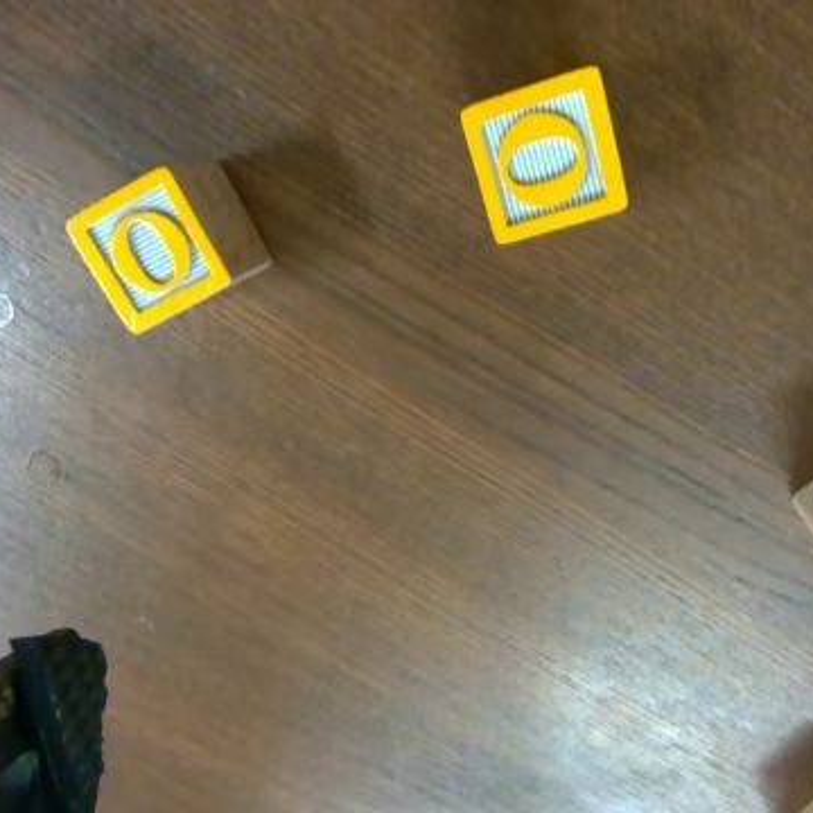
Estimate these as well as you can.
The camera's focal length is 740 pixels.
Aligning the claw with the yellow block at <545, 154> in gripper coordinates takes 1.8 cm to the right and 5.2 cm up.
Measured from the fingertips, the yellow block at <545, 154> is 10.9 cm away.
